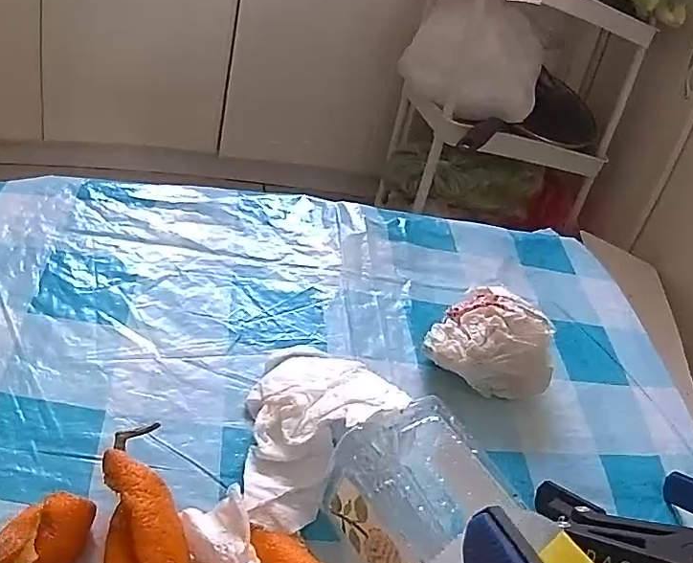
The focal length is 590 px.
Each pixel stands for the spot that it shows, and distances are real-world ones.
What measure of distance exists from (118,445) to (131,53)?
99.2 cm

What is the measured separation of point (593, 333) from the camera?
0.411 meters

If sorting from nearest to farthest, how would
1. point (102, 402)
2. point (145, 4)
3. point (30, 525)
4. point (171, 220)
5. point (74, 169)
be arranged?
point (30, 525) → point (102, 402) → point (171, 220) → point (145, 4) → point (74, 169)

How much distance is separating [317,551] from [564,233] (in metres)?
1.033

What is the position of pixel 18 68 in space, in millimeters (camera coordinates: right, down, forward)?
(-616, -441, 979)

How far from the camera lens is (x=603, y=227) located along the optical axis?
111.2cm

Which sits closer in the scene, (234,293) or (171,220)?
(234,293)

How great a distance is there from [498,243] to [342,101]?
29.90 inches

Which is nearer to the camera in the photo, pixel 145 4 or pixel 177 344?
pixel 177 344

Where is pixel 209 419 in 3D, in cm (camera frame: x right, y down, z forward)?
(-6.4, 6.5, 26.8)

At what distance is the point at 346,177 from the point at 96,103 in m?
0.544

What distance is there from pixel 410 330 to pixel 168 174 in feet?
3.195

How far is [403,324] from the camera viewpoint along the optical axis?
36.2cm

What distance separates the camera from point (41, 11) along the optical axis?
919 mm

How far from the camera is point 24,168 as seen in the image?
111.2 centimetres

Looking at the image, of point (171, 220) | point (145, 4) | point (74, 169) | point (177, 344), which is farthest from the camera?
point (74, 169)

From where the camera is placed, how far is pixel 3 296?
0.944 feet

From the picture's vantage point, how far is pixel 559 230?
44.69 inches

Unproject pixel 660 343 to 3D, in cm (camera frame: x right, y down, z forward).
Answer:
(46.2, 7.4, 76.8)

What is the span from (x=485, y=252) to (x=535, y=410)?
5.77 inches

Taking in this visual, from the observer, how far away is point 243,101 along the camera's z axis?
3.658ft

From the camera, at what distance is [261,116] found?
3.743ft

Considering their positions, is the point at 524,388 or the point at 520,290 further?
the point at 520,290
